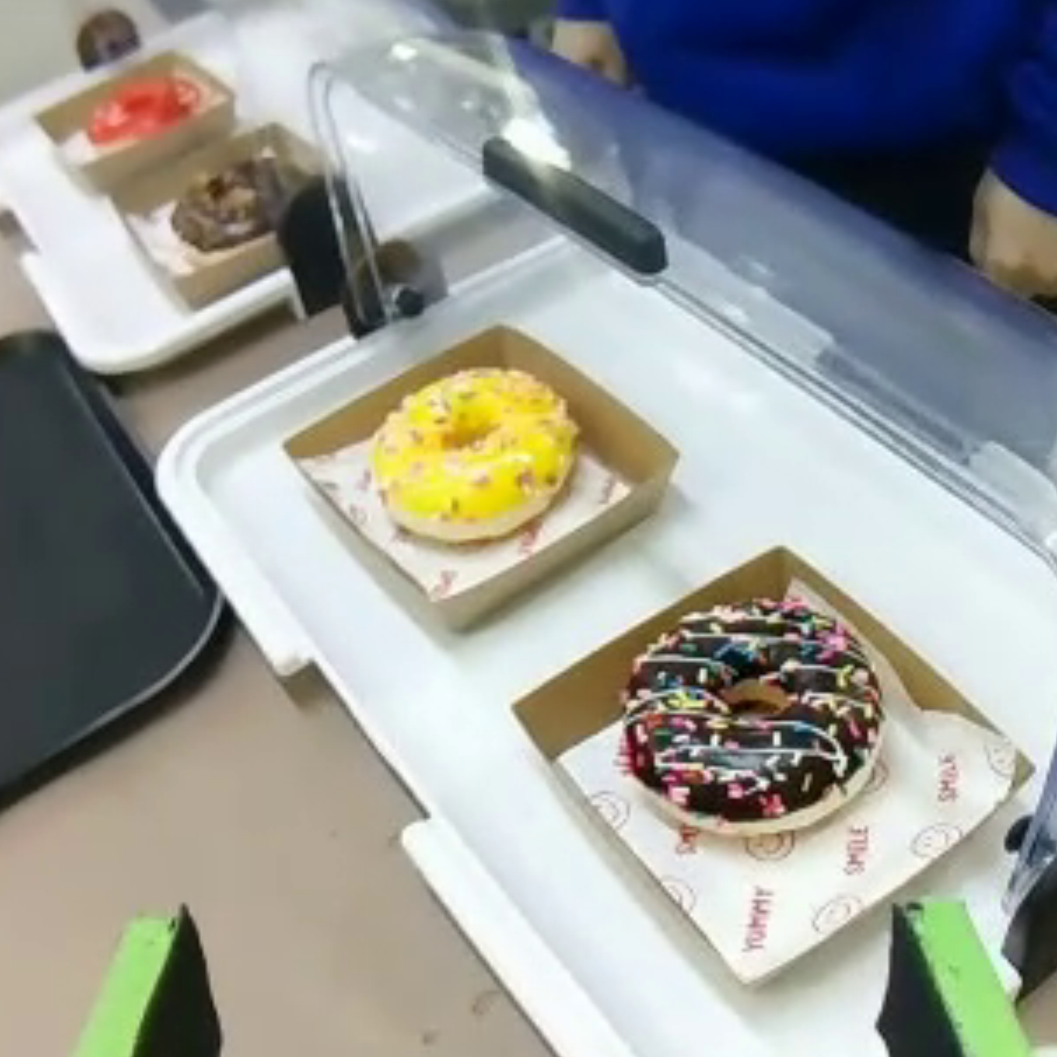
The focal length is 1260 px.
For someone standing across from the camera and looking straight back at it, is the dark donut at (733, 757) to the left or right of the yellow donut at (474, 456)?
Left

Would pushing the dark donut at (733, 757) away from the yellow donut at (474, 456) send it rightward in this image?
Yes

